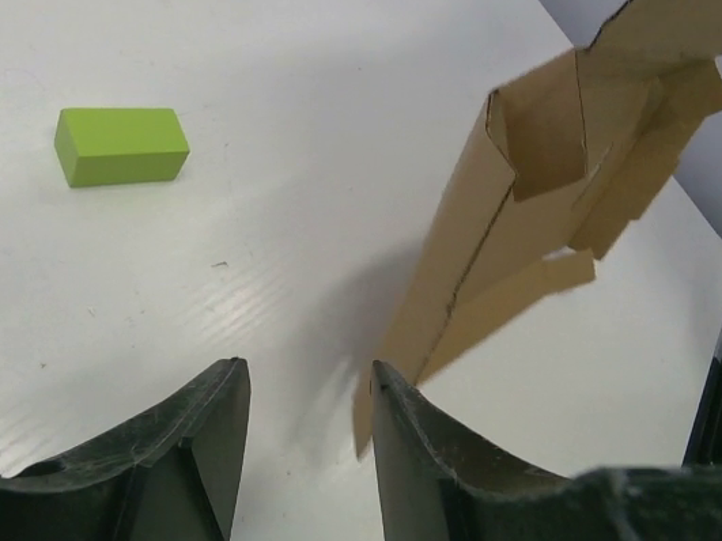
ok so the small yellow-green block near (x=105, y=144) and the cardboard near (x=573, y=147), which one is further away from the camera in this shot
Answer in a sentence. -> It's the small yellow-green block.
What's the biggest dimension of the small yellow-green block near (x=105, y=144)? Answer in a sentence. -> I make the small yellow-green block near (x=105, y=144) about 5.6 centimetres.
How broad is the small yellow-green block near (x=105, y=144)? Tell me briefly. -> Just about 3.2 centimetres.
